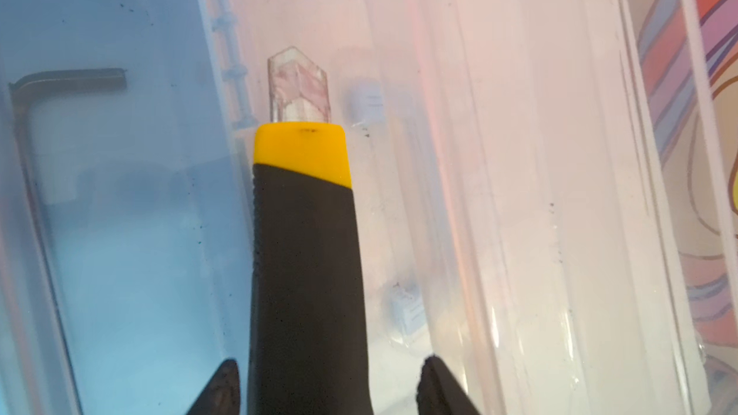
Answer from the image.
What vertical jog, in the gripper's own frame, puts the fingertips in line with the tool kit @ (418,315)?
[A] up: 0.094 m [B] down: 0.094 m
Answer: B
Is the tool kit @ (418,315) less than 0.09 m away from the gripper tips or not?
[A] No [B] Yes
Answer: A
